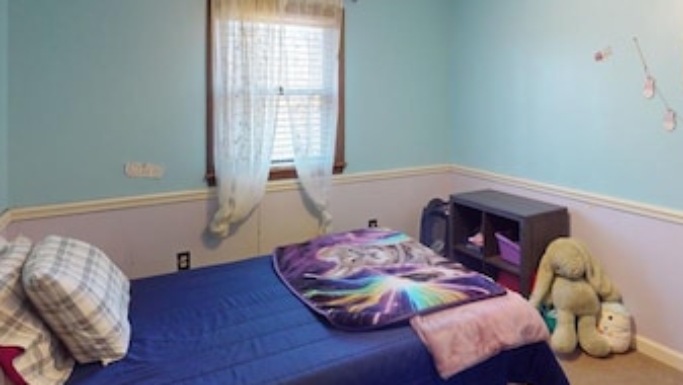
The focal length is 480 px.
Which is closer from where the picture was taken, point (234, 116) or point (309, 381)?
point (309, 381)

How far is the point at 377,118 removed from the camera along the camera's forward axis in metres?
3.75

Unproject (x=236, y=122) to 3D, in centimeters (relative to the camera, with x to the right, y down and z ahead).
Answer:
(-63, -46, 328)

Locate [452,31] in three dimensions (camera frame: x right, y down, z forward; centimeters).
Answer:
(96, -136, 384)

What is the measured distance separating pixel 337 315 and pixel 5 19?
2316 millimetres

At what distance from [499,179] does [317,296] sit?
1.87 meters

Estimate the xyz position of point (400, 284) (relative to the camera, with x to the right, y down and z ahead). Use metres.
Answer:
(0.28, 0.40, 2.16)

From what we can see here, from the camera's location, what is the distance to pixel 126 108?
10.3 feet

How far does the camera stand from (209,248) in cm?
343

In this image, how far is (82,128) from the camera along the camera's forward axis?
3.08m

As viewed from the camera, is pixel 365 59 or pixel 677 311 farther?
pixel 365 59

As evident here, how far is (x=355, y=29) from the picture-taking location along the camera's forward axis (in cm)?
356

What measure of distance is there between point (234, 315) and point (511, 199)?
6.35ft

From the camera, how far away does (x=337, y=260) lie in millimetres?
2562

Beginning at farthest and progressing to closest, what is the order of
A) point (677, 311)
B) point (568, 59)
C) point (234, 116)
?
point (234, 116) > point (568, 59) > point (677, 311)

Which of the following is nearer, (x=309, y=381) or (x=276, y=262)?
(x=309, y=381)

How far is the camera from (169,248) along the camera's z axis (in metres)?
3.35

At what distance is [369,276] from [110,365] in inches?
39.6

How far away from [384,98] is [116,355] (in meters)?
2.52

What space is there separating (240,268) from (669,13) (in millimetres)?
2584

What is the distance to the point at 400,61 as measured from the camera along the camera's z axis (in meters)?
3.73

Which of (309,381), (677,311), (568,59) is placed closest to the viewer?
(309,381)

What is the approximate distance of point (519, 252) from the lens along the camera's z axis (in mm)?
2827
